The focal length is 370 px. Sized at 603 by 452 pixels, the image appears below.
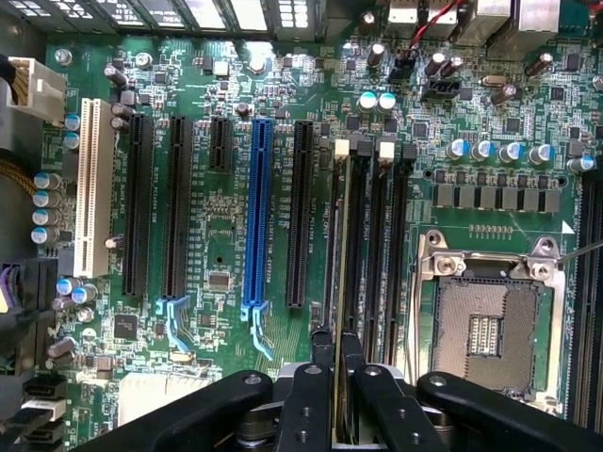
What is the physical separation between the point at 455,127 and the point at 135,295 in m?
0.178

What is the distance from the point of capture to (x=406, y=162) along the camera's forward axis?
17.0cm

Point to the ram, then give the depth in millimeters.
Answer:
(344,245), 184 millimeters

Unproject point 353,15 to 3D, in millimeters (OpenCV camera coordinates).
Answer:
(26, -106, 181)

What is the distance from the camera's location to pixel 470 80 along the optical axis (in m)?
0.183

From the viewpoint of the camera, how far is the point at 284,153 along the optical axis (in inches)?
7.35

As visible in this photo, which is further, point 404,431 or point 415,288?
point 415,288

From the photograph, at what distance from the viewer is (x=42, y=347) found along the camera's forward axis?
0.599 feet

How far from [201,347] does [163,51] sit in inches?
6.02

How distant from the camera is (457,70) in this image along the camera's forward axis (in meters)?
0.177

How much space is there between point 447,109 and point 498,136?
29mm

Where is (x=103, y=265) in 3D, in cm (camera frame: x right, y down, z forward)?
(-9.9, 1.7, 18.4)

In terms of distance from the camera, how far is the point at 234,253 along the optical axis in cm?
18.8

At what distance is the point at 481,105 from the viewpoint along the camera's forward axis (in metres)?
0.183

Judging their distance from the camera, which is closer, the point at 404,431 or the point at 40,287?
the point at 404,431

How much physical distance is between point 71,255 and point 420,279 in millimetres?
172

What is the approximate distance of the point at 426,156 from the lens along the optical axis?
0.184 m

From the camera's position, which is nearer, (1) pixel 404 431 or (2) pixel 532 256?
(1) pixel 404 431
